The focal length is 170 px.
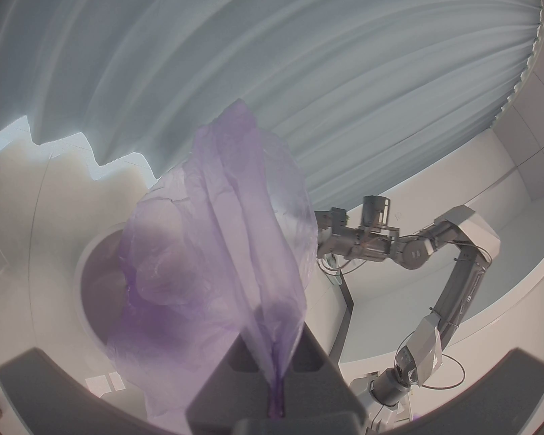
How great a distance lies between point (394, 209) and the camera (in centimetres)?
170.1

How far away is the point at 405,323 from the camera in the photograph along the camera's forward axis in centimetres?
96.0

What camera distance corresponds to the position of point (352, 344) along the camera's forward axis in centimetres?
102.3

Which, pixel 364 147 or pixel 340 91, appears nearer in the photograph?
pixel 340 91

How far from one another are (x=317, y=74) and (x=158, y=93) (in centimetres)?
45.9

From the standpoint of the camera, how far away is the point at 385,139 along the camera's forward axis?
819mm

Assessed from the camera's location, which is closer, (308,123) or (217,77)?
(217,77)

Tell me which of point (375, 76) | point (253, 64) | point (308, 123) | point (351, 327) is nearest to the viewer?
point (253, 64)

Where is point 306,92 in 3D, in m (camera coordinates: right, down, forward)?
(0.110, -0.399, 0.474)

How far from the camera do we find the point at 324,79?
1.458 feet

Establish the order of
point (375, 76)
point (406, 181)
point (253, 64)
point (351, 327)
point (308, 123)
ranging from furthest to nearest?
point (406, 181) → point (351, 327) → point (308, 123) → point (375, 76) → point (253, 64)

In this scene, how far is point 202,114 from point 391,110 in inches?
32.19

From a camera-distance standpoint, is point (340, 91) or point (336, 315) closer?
point (340, 91)

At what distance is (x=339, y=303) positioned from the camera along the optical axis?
1635 mm

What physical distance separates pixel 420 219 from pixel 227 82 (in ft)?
7.04

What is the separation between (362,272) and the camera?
1828 mm

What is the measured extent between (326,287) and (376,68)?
5.294ft

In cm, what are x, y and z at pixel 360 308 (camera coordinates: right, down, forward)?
(96.2, 98.8, 163.5)

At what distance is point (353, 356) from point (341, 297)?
0.96 metres

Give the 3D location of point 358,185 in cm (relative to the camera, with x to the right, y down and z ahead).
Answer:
(69.7, -25.7, 129.9)

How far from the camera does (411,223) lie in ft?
5.27

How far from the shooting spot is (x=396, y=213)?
1692 mm

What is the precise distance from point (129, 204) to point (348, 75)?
807 millimetres
